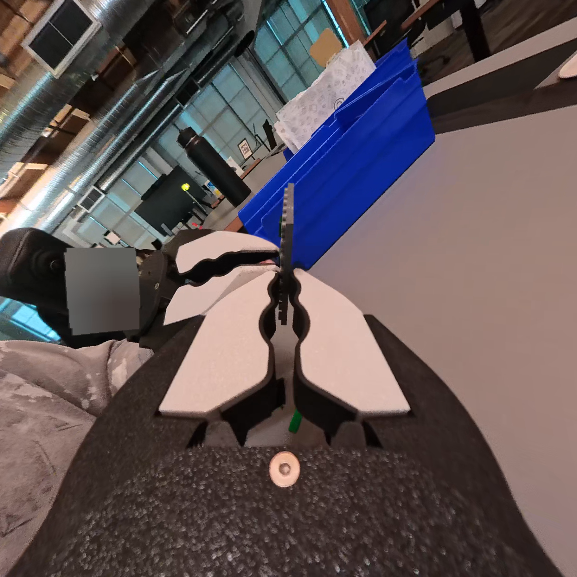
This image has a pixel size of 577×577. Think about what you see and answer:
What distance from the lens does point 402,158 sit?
14.28 inches

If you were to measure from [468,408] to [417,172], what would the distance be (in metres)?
0.313

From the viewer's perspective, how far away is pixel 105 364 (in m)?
0.355

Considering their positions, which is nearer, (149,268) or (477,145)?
(149,268)

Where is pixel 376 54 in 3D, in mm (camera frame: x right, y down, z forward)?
(1125, -3020, 3329)

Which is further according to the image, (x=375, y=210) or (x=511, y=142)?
(x=375, y=210)

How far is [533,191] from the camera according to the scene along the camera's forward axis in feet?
0.669

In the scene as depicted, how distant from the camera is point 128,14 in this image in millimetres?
2623

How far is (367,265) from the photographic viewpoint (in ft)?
0.929

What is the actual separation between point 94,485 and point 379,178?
1.314 feet

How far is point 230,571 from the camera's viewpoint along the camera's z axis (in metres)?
0.038

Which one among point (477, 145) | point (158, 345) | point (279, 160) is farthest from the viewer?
point (279, 160)

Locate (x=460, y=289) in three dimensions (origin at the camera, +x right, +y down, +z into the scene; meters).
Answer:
(0.126, 0.001, 0.189)

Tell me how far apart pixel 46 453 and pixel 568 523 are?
0.340 m

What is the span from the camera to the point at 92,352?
1.175 feet

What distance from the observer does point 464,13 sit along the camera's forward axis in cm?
169.2

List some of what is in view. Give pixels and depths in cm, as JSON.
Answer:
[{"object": "blue bin", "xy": [359, 170], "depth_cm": 34.2}, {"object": "plate", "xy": [288, 216], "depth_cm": 11.6}]
